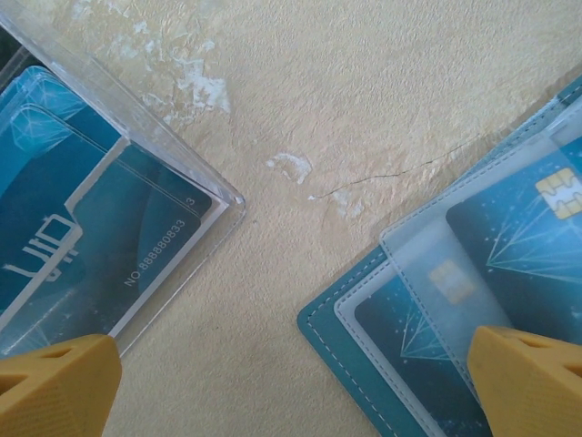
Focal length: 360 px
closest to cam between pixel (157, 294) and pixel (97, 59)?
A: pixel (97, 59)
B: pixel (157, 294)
B
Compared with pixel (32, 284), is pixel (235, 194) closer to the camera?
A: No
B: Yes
A
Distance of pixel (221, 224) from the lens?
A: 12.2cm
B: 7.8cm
A
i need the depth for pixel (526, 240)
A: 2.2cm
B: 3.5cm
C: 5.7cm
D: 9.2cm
D
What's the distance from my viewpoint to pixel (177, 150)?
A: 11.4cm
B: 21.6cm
A
